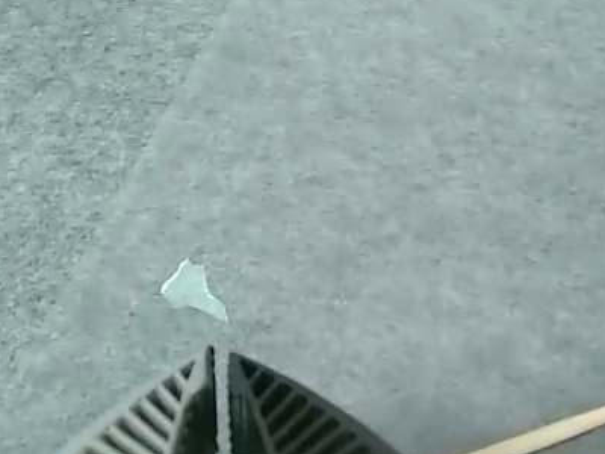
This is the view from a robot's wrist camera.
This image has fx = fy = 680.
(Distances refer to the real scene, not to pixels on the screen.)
* **point 96,146 to point 499,447 dist:** 19.6 cm
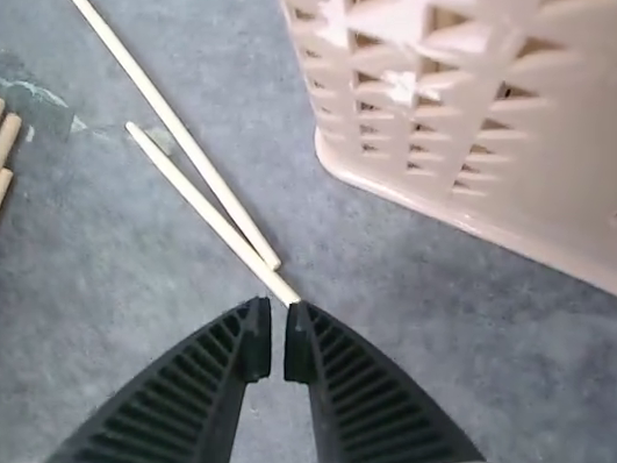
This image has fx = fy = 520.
* **point 397,151 to point 358,250 dist:** 5.1 cm
